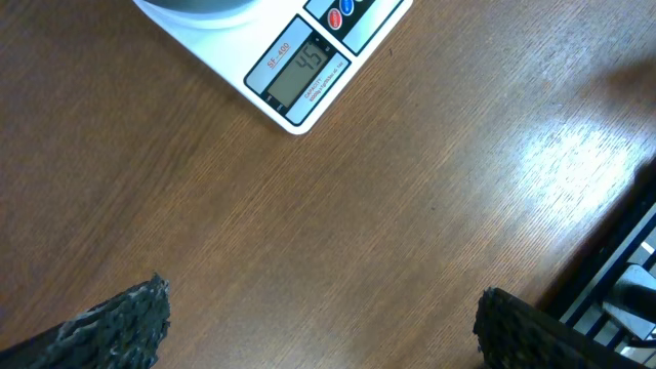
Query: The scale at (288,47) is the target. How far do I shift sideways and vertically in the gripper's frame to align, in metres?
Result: 0.031 metres to the left, 0.055 metres up.
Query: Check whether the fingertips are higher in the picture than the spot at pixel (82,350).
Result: Yes.
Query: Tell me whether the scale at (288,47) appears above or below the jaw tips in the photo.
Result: Above.
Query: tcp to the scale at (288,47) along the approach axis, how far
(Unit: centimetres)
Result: Approximately 20.5 centimetres.
